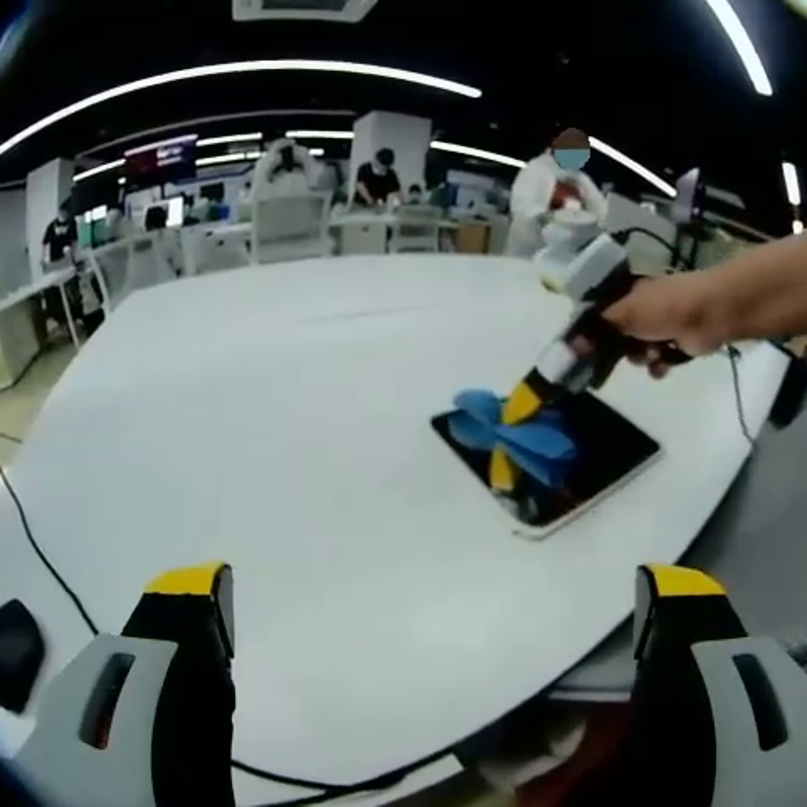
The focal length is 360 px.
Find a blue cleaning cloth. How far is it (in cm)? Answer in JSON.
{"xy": [537, 444], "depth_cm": 30.7}
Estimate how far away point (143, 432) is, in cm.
30.7
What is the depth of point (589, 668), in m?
0.161
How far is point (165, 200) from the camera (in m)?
1.898
